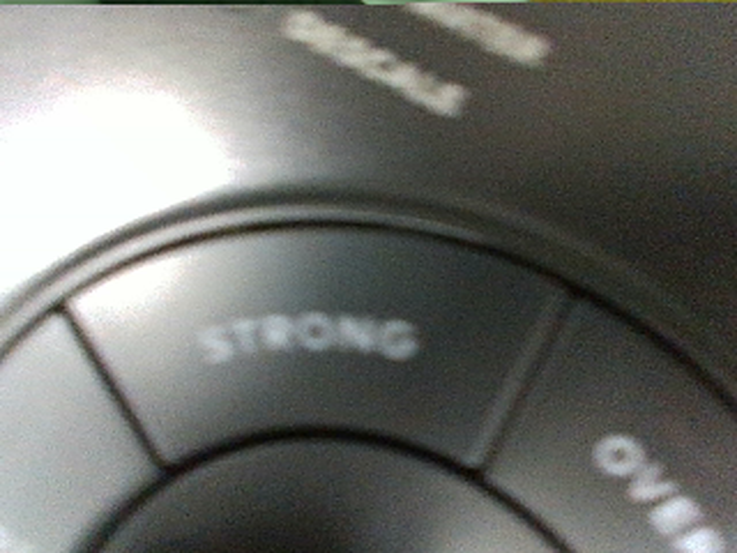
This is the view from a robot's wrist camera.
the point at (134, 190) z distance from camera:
4.7 cm.
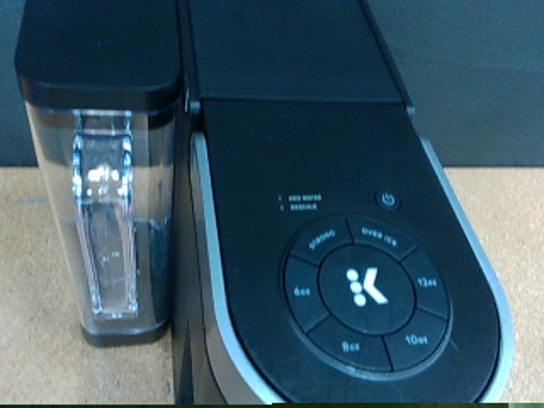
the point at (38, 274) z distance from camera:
50.5 cm.
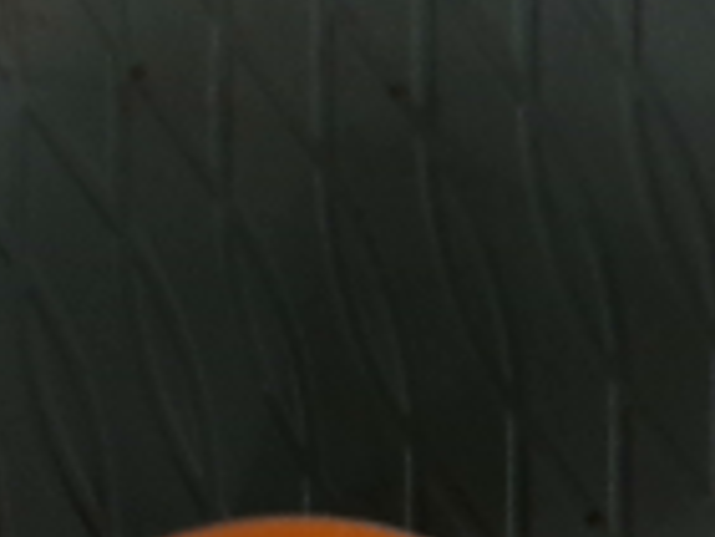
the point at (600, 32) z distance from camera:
14.3 cm.
